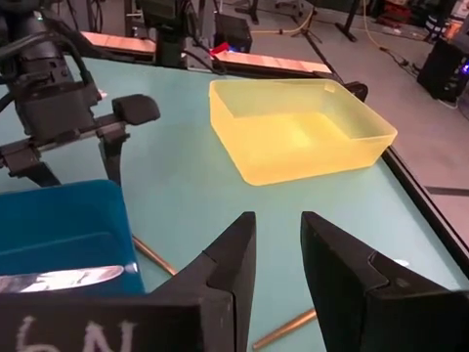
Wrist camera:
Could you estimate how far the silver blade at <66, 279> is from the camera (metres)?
~0.278 metres
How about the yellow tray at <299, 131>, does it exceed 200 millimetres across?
yes
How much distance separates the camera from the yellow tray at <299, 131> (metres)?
~0.559 metres
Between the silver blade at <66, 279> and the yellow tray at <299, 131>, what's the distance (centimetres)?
~40.8 centimetres
